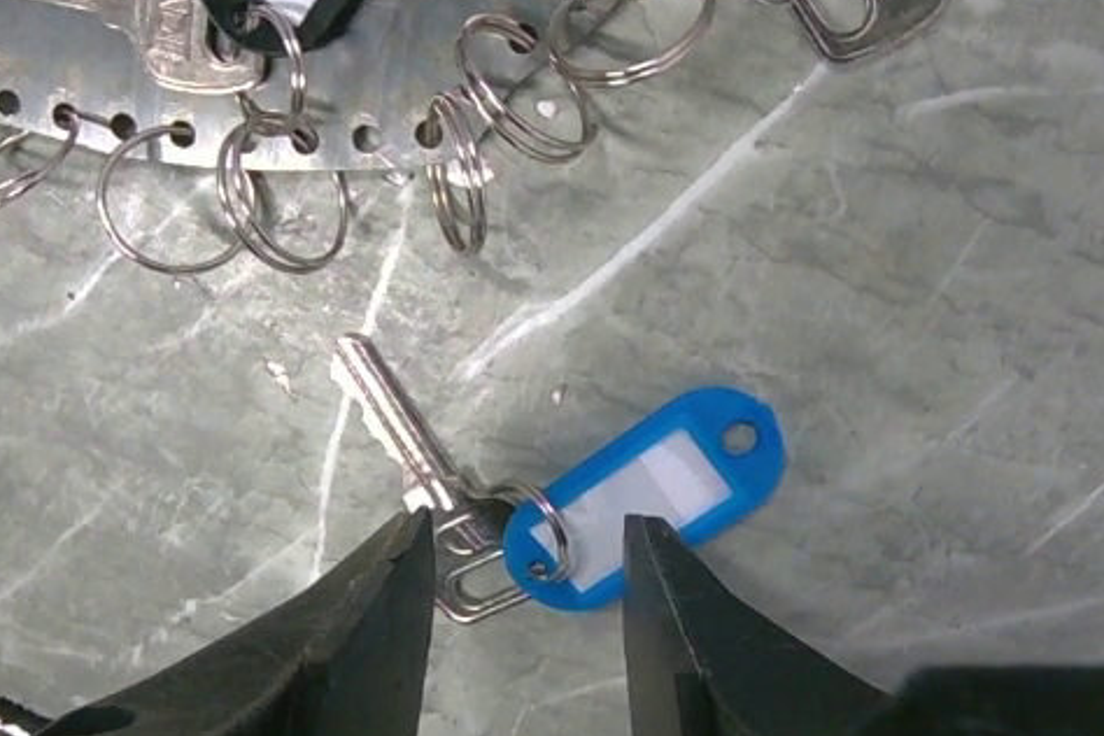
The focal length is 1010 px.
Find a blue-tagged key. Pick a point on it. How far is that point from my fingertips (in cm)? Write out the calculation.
Where the fingertips would meet: pixel (528, 535), depth ≈ 14.9 cm
Blue-tagged key: pixel (690, 469), depth ≈ 15.7 cm
Ahead = object depth − fingertip depth = 15.7 − 14.9 = 0.8 cm
Right of the fingertips ≈ 2.5 cm
Down from the fingertips ≈ -0.9 cm
Distance = √(ahead² + right² + down²) = √(0.8² + 2.5² + (-0.9)²) = 2.8 cm
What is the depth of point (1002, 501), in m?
0.157
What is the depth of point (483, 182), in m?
0.152
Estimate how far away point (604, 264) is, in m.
0.153
